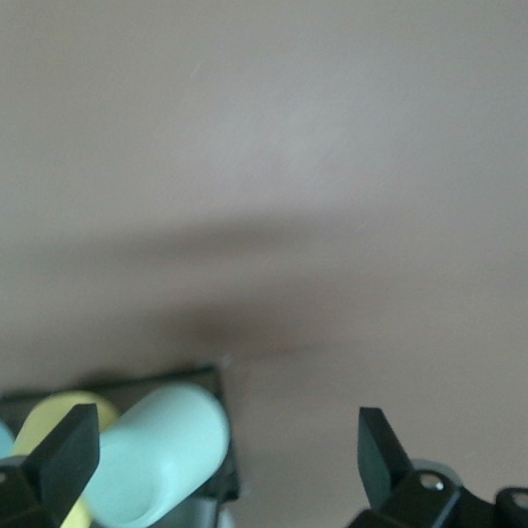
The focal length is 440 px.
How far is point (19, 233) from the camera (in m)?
0.381
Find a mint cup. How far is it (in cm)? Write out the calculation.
Pixel: (165, 445)
Opposite edges: (121, 418), (187, 495)
Size in pixels = √((187 − 121)² + (495 − 418)²) = 101 px
Physical size ≈ 6.5 cm
Distance = focal length × physical size ÷ size in pixels = 440 × 6.5 ÷ 101 = 28.3 cm
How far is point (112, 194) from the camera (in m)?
0.377
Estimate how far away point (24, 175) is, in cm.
37.3
